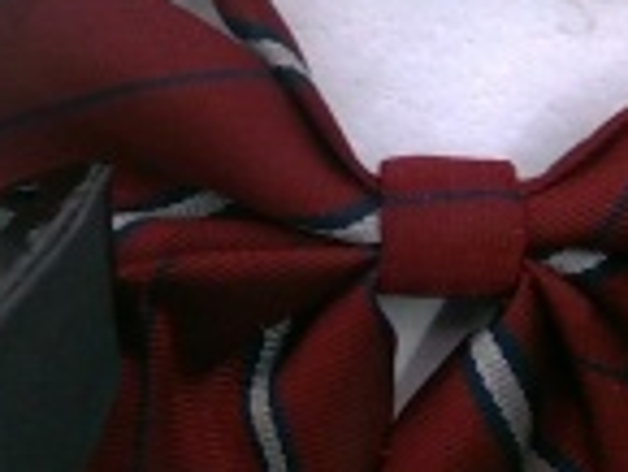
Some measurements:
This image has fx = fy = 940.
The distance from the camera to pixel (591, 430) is 0.105 m.
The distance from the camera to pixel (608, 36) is 0.118 m.
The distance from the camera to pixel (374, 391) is 0.107 m.
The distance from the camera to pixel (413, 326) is 0.114 m.
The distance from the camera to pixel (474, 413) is 0.104 m.
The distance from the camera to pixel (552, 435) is 0.109 m.
